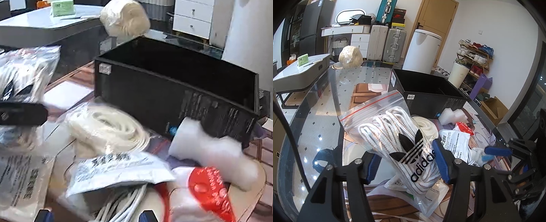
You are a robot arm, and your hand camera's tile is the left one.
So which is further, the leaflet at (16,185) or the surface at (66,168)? Looks like the surface at (66,168).
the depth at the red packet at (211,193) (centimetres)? 17.7 centimetres, roughly.
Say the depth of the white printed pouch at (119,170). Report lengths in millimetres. Somewhere near 169 millimetres.
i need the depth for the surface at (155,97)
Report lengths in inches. The camera is 9.4 inches from the surface at (155,97).
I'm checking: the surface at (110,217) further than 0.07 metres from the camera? yes
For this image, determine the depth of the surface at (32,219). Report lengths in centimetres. It's 15.8 centimetres away.
